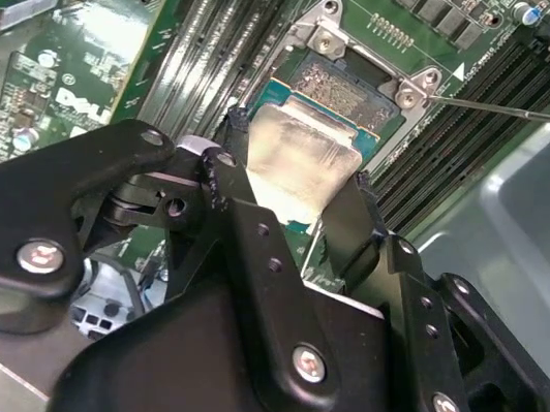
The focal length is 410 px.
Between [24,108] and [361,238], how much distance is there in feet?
0.550

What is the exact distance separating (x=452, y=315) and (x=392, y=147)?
111 millimetres

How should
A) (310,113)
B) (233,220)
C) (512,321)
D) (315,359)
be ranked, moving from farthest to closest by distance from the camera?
(512,321)
(310,113)
(233,220)
(315,359)

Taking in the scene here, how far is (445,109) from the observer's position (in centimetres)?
19.2

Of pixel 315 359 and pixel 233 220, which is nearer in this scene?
pixel 315 359

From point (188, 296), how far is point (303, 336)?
0.021m

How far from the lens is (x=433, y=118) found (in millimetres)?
195

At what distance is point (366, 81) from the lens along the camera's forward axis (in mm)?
181

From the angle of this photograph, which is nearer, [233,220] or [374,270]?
[233,220]

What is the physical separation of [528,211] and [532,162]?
0.089ft

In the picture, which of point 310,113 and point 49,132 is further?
point 49,132

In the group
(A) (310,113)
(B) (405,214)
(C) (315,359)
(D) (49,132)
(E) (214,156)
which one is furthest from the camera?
(B) (405,214)

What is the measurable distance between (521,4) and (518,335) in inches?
5.29

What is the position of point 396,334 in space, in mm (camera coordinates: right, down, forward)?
(25, 26, 86)

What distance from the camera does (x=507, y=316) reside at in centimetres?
17.6

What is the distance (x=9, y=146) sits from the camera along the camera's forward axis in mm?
202

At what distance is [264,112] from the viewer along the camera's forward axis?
0.443ft

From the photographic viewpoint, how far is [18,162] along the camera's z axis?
0.073 metres

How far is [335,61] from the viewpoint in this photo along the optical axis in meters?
0.174

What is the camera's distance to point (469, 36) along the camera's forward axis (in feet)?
0.543

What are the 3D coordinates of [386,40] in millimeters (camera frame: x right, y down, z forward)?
(47, -70, 172)

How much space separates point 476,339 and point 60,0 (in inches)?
6.55

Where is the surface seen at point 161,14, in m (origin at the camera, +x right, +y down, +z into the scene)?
(-0.039, -0.066, 0.137)
